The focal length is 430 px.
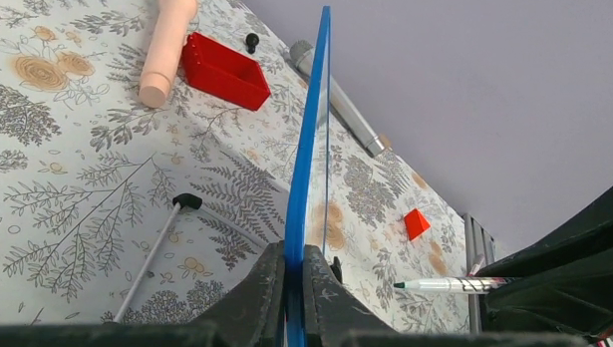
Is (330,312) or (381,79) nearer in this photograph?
(330,312)

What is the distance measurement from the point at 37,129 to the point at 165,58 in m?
0.160

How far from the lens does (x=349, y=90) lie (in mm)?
823

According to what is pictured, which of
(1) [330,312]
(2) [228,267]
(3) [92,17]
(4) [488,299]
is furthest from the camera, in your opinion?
(3) [92,17]

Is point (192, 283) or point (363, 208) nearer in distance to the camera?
point (192, 283)

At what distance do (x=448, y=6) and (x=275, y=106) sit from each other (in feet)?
1.165

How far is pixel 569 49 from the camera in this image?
0.701m

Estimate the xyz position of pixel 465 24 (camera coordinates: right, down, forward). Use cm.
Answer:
(26.4, -24.6, 72.9)

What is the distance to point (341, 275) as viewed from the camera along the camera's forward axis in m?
0.436

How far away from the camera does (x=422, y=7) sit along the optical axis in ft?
2.419

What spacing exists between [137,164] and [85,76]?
4.03 inches

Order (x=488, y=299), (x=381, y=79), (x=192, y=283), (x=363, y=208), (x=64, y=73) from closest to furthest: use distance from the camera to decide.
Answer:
(x=488, y=299), (x=192, y=283), (x=64, y=73), (x=363, y=208), (x=381, y=79)

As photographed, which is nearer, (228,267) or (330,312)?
(330,312)

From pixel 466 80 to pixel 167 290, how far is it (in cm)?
64.8

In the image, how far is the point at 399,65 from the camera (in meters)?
0.783

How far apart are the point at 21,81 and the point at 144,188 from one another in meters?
0.124

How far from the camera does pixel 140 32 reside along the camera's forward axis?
492 millimetres

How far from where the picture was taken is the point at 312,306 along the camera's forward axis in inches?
3.47

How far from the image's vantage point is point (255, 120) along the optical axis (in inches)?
21.11

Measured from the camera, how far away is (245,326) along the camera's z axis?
7.5 centimetres

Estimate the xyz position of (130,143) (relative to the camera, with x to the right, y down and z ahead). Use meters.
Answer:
(-0.151, -0.026, 0.364)

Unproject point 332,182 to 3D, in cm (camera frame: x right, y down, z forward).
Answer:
(3.3, 1.3, 56.2)

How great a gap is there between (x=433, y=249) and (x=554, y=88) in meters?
0.353
